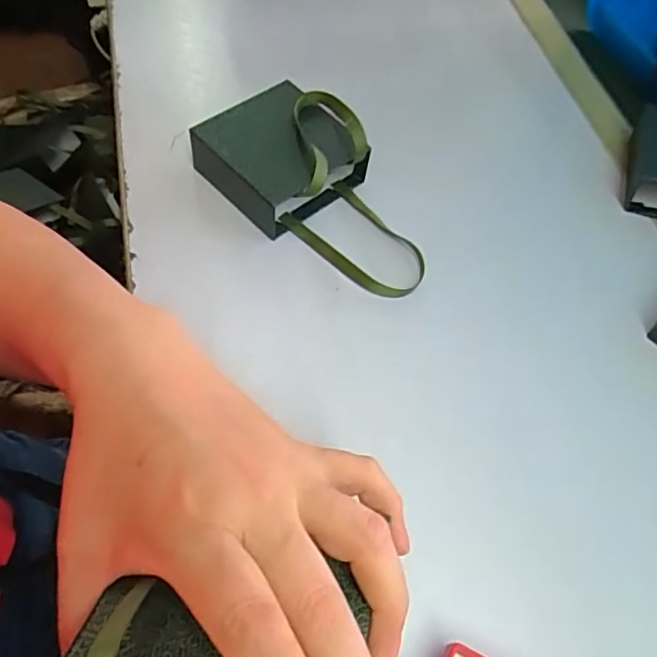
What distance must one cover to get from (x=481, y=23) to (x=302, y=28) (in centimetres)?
18.0

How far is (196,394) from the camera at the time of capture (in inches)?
8.55

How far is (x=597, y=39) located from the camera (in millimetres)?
589

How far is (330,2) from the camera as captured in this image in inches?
22.25

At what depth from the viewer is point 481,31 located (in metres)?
0.539

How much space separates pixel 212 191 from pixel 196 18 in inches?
10.95

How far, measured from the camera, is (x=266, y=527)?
0.605 ft

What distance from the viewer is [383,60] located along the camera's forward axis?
0.606m

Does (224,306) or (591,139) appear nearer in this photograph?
(224,306)

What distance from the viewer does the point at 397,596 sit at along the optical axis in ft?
0.640

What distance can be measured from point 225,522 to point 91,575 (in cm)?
6.1

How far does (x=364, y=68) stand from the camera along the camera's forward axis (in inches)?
23.88

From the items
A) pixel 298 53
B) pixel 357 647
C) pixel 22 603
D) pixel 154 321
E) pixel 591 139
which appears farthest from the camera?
pixel 298 53

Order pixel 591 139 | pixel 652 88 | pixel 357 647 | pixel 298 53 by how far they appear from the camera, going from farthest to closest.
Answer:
pixel 298 53
pixel 652 88
pixel 591 139
pixel 357 647

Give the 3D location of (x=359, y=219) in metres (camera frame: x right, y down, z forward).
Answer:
(0.022, -0.078, 0.404)

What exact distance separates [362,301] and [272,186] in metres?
0.095

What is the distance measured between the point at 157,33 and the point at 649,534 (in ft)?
2.031

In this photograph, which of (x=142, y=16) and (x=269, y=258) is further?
(x=142, y=16)

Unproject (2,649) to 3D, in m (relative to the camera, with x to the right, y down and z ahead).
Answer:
(-0.193, 0.190, 0.336)

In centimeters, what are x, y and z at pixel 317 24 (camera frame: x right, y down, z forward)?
(-1.2, -31.4, 58.4)

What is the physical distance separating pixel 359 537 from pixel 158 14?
0.574 meters

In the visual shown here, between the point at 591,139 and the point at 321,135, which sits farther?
the point at 591,139

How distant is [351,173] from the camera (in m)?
0.422
